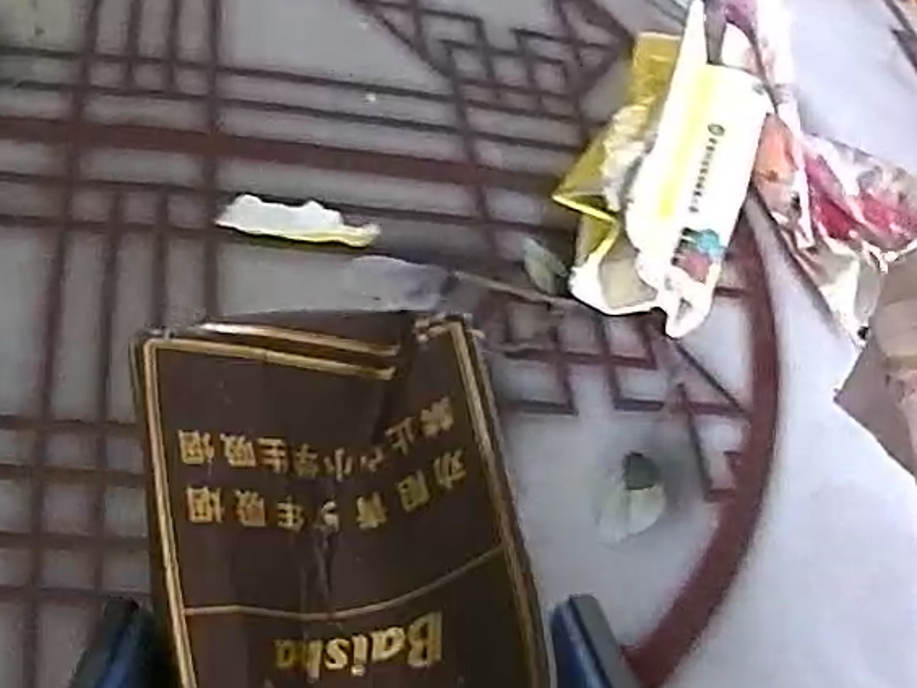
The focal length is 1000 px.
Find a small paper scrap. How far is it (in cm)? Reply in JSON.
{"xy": [297, 218], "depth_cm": 29.7}
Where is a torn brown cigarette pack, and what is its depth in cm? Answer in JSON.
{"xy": [346, 552], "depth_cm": 12.4}
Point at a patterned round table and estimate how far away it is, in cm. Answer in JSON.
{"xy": [39, 130], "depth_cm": 29.2}
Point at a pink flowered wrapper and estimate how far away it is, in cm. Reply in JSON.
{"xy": [841, 179], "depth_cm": 33.7}
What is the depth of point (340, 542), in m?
0.125
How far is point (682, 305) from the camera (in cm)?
29.9
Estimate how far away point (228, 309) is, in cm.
27.4
